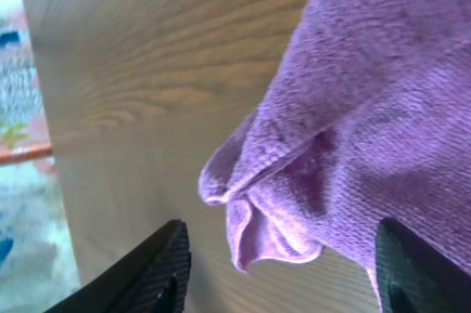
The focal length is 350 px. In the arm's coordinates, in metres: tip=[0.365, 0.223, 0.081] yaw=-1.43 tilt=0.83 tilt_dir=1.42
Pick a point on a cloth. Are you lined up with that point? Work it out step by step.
Cloth: pixel (436, 121)
Going straight down, the gripper lands at: (413, 172)
Error right in the picture ~ 0.006 m
Error up in the picture ~ 0.022 m
Picture right, in the arm's axes = (cos(yaw), sin(yaw)) = (cos(-1.43), sin(-1.43)) = (0.140, -0.990)
Picture up, in the arm's axes = (-sin(yaw), cos(yaw)) = (0.990, 0.140)
Move = error right * picture right + error up * picture up = 0.006 * (0.140, -0.990) + 0.022 * (0.990, 0.140) = (0.023, -0.003) m
New position = tip + move = (0.365, 0.223) + (0.023, -0.003) = (0.388, 0.220) m
Length of the move = sqrt(0.023**2 + (-0.003)**2) = 0.023 m
Lined up (within 0.02 m)? 0.023 >= 0.02, so no
